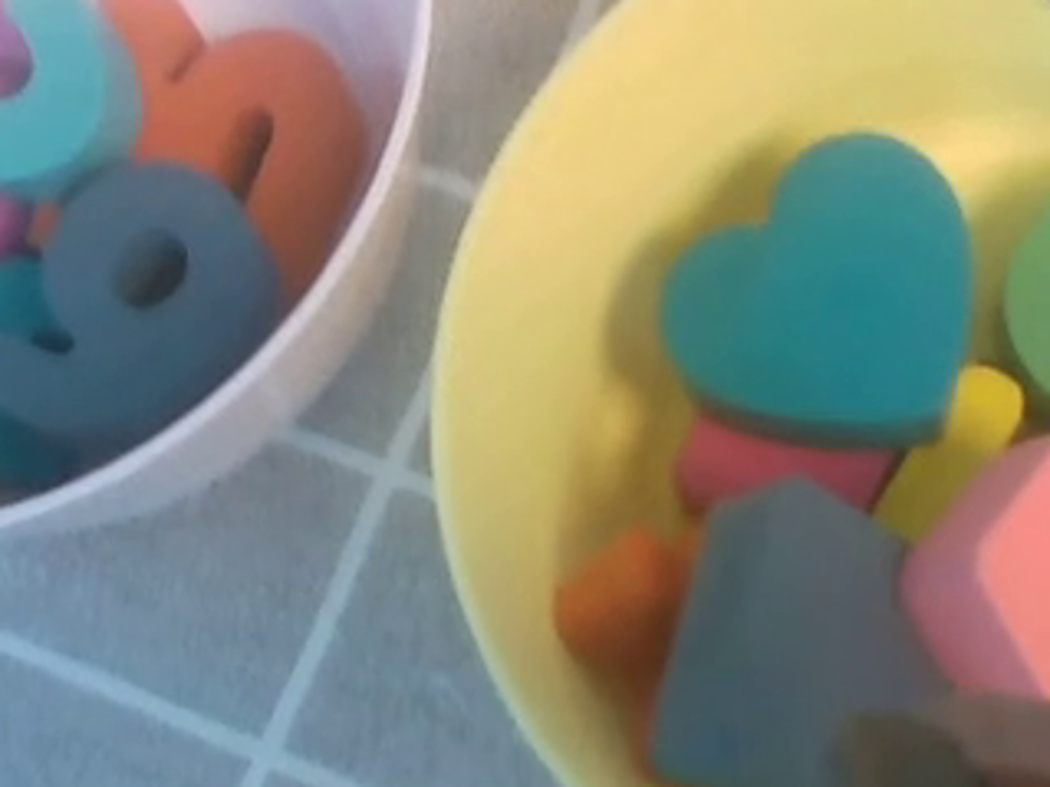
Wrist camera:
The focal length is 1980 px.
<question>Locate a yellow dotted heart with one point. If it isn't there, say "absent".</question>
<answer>absent</answer>
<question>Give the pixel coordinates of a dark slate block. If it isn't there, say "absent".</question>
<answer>(765, 647)</answer>
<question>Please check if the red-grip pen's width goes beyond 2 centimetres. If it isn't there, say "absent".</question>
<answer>absent</answer>
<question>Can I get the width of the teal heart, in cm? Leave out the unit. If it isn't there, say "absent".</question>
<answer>3.3</answer>
